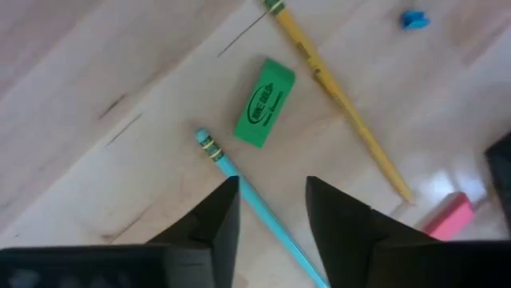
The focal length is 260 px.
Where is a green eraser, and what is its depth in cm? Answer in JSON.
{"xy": [263, 114], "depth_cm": 15.3}
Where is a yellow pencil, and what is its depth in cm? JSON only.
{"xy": [339, 96], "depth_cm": 16.4}
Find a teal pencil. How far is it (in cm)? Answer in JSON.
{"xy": [255, 203], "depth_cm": 16.5}
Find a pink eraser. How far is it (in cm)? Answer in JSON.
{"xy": [447, 216], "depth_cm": 20.4}
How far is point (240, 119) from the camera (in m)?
0.151
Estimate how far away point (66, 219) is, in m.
0.143
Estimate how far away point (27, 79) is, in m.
0.126
